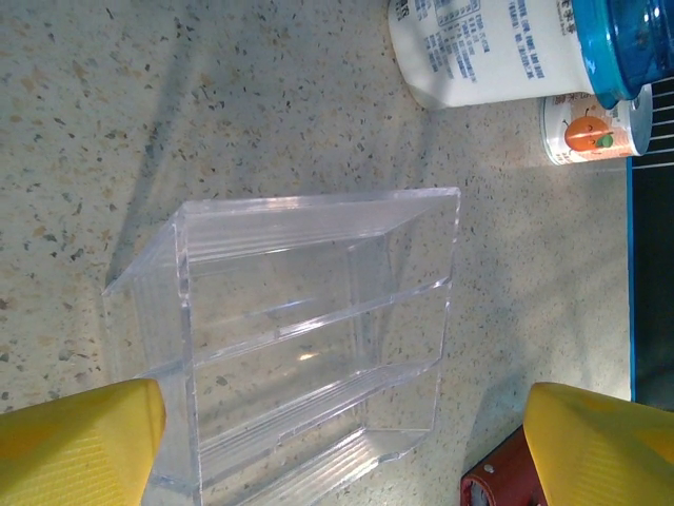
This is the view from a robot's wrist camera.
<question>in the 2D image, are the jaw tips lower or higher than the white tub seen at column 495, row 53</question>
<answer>In the 2D image, the jaw tips appear lower than the white tub seen at column 495, row 53.</answer>
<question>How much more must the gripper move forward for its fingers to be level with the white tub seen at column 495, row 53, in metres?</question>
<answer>0.131 metres.</answer>
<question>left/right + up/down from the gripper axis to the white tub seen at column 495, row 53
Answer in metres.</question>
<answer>Move 0.065 metres right and 0.070 metres up.</answer>
